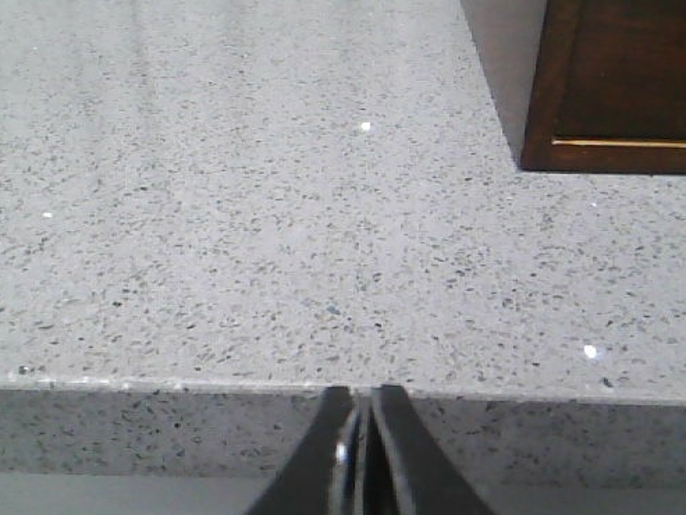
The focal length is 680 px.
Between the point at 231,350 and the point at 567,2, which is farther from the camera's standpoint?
the point at 567,2

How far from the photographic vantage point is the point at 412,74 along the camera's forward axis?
0.358 m

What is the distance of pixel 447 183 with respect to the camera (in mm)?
268

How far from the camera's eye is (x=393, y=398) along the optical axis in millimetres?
107

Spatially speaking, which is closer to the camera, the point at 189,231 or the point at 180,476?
the point at 180,476

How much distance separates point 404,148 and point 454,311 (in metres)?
0.105

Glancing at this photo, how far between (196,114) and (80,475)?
173 millimetres

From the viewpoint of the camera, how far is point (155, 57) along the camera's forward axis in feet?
1.253

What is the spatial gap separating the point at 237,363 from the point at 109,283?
2.31 inches

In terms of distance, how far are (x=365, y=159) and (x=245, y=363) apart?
121mm

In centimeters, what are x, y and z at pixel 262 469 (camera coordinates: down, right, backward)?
(6.2, -2.3, -20.3)

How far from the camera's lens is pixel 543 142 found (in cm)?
26.3

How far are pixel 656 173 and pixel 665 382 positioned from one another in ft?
0.370

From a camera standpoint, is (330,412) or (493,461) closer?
(330,412)

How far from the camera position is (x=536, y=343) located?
19.7cm

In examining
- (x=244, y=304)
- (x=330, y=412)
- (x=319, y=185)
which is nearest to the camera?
(x=330, y=412)

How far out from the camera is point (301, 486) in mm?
82

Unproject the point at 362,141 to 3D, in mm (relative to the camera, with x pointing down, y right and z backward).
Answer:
(-51, 9, -299)

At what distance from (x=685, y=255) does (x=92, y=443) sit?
0.195m

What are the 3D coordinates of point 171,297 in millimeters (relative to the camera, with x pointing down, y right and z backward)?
(12, -53, -217)

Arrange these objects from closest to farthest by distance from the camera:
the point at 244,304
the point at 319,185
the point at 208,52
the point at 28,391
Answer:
the point at 28,391 < the point at 244,304 < the point at 319,185 < the point at 208,52

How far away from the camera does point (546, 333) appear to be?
20.0 cm

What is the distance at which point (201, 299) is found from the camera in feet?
0.708
